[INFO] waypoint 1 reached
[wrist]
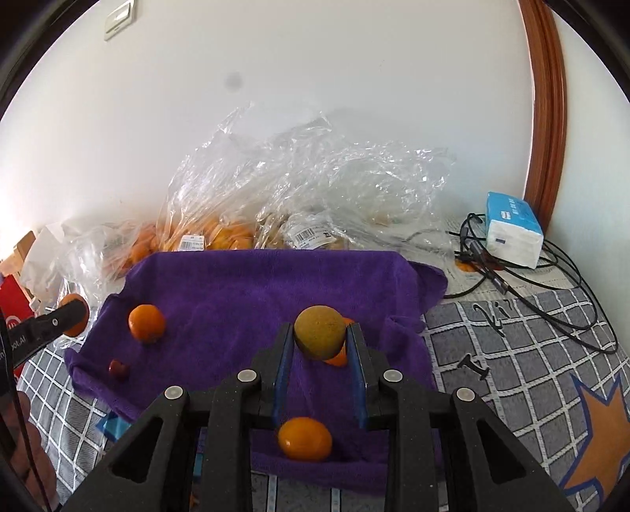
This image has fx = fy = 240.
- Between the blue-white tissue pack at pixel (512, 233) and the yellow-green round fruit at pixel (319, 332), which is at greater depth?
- The blue-white tissue pack lies farther out.
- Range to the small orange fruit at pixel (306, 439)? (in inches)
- It's about 4.5 inches away.
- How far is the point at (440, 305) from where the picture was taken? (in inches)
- Somewhere near 8.6 inches.
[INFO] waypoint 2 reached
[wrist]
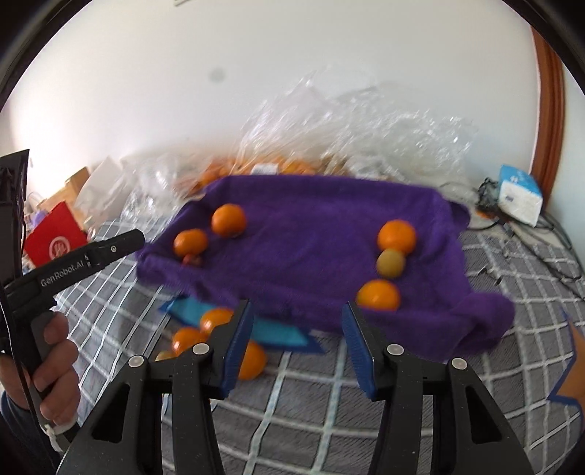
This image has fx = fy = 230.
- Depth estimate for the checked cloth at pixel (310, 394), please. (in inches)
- That's 5.4 inches.
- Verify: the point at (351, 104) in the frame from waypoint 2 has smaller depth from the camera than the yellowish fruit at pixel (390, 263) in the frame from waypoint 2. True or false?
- False.
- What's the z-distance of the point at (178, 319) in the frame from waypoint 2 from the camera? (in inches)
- 7.7 inches or so.
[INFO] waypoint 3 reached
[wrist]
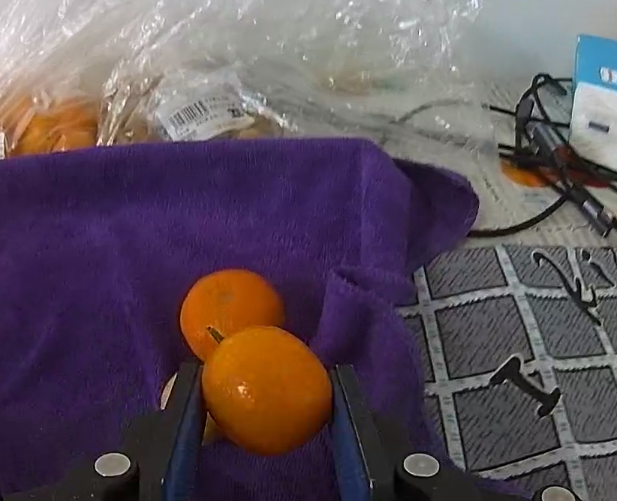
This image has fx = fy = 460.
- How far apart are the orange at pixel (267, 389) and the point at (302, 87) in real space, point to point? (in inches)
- Roughly 8.8 inches in a straight line.
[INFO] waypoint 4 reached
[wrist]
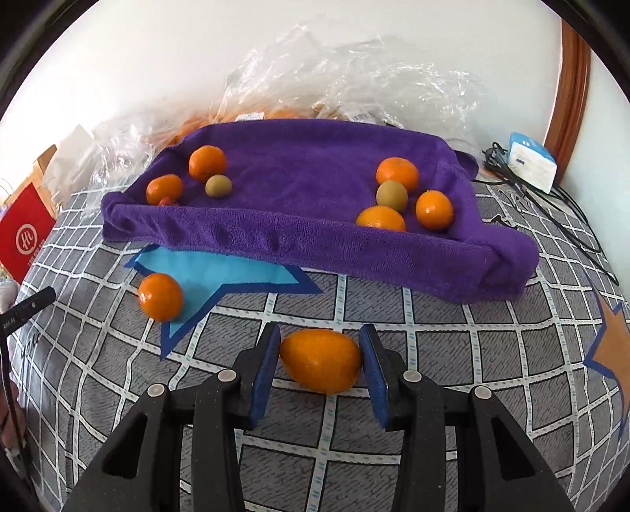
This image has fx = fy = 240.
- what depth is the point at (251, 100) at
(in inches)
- Somewhere near 12.7 inches.
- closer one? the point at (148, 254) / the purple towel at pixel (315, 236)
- The purple towel at pixel (315, 236) is the nearer one.
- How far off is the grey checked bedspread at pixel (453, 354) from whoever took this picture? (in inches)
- 4.7 inches or so.
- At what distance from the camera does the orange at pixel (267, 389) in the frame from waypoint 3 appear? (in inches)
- 3.9 inches, roughly.
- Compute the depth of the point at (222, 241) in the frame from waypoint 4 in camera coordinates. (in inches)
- Approximately 6.4 inches.
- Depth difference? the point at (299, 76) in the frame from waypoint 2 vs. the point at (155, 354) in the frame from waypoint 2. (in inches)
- Roughly 6.9 inches farther from the camera.
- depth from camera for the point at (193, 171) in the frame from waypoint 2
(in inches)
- It's 14.4 inches away.
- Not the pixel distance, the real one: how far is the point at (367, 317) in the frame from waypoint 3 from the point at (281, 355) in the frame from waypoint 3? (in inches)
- The distance is about 2.2 inches.
